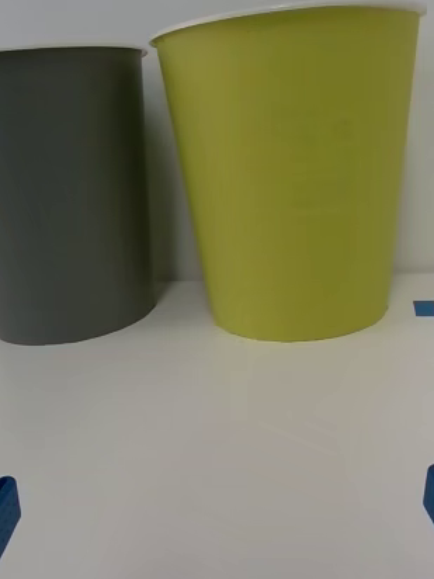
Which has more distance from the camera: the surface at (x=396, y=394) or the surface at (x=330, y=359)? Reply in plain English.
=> The surface at (x=330, y=359), it's more distant.
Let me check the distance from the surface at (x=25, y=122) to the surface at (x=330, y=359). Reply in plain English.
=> Looks like 28.0 cm.
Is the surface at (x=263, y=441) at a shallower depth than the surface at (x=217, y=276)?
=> yes
